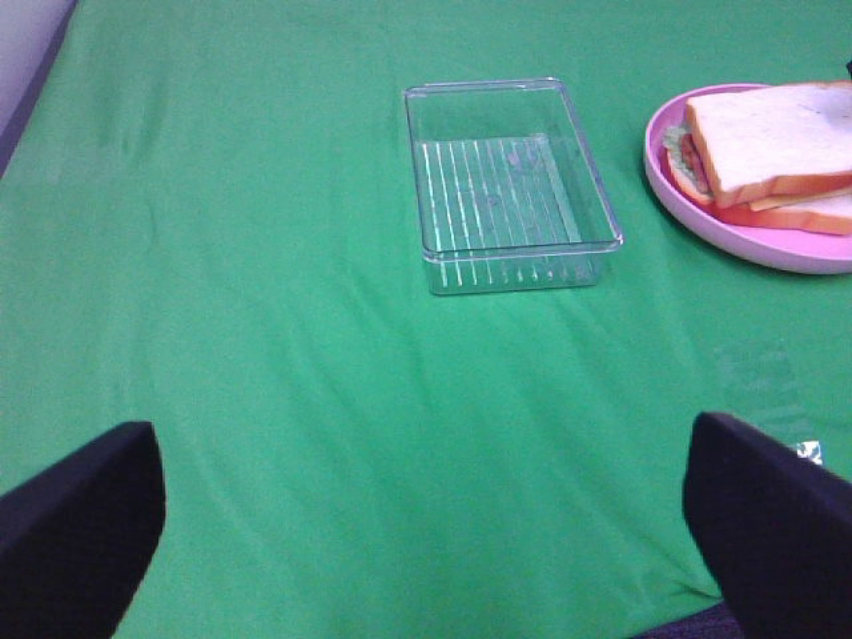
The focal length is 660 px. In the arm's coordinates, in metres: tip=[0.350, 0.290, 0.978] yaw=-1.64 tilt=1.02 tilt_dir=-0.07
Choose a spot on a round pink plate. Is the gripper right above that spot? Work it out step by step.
Round pink plate: pixel (800, 252)
Spot straight below the gripper: below the picture
Offset right in the picture ≈ 0.262 m
Offset up in the picture ≈ 0.250 m
Picture right, in the arm's axes = (cos(yaw), sin(yaw)) = (cos(-1.64), sin(-1.64)) = (-0.069, -0.998)
Picture up, in the arm's axes = (-sin(yaw), cos(yaw)) = (0.998, -0.069)
Move = offset right × picture right + offset up × picture up = 0.262 × (-0.069, -0.998) + 0.250 × (0.998, -0.069) = (0.231, -0.279) m
Target = tip + move = (0.350, 0.290) + (0.231, -0.279) = (0.581, 0.011) m
Distance to move = √(0.231² + (-0.279)²) = 0.362 m
Lined up (within 0.02 m)? 0.362 ≥ 0.02, so no
